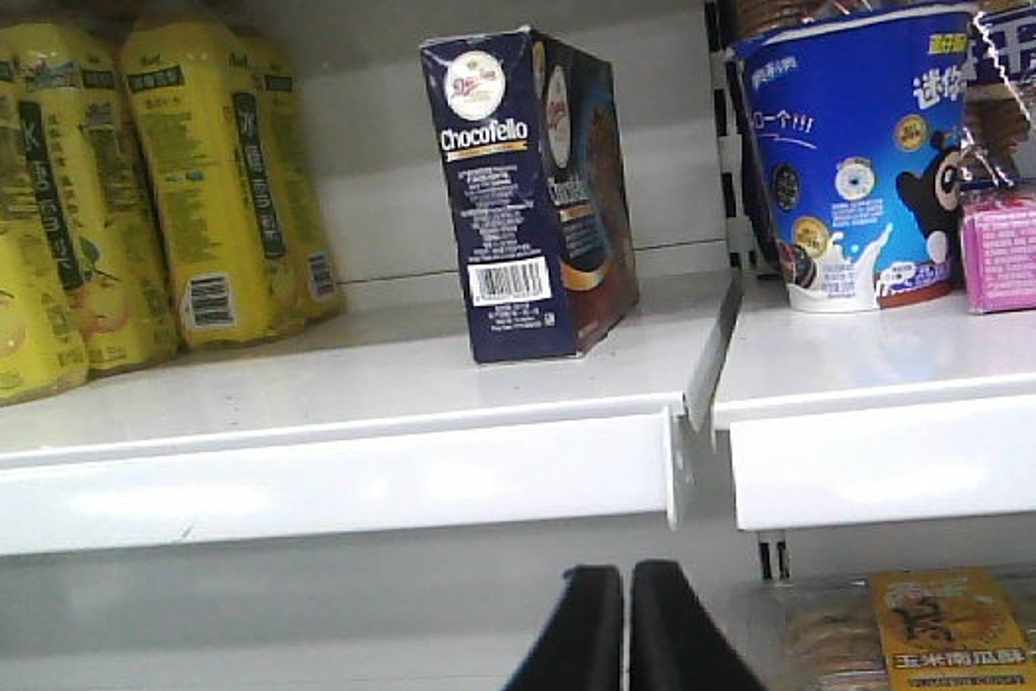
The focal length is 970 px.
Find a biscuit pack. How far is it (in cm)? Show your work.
Location: (521, 101)
Edge pixels: (511, 31), (556, 356)
Apparent span = √((556 - 511)² + (356 - 31)²) = 328 px
Real span ≈ 11.7 cm
Depth = focal length · real span / apparent span = 970 · 11.7 / 328 = 34.6 cm
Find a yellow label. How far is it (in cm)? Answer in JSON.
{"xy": [967, 688], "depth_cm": 49.0}
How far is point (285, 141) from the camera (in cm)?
59.6
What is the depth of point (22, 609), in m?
0.79
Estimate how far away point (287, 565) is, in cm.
73.0
